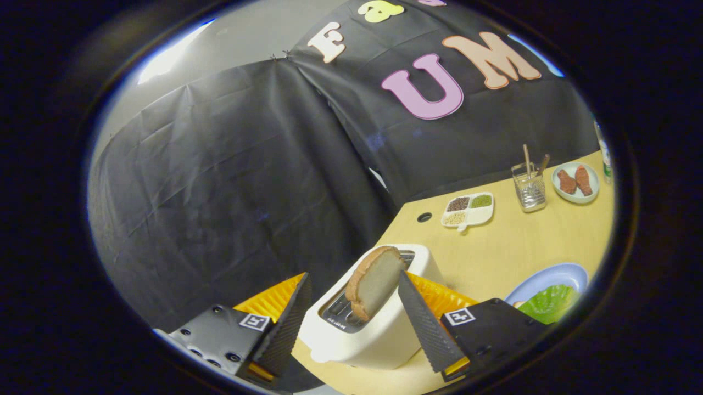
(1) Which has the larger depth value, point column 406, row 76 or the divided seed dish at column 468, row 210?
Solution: point column 406, row 76
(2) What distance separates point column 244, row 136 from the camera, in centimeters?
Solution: 61.8 cm
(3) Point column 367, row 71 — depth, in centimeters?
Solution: 63.7 cm
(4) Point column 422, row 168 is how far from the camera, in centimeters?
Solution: 80.3 cm
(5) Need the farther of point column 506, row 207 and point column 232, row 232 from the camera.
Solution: point column 232, row 232
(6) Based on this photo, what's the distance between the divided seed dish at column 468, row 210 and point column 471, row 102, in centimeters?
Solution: 49.8 cm
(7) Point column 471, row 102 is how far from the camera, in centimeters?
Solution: 48.1 cm
